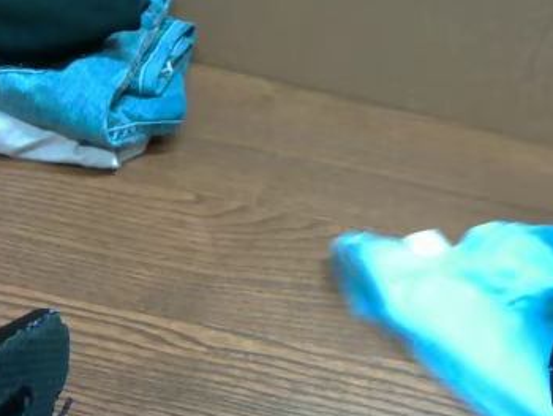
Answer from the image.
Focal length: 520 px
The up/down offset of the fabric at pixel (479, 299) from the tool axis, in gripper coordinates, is 17.4 cm down.
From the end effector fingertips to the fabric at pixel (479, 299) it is 29.5 cm.
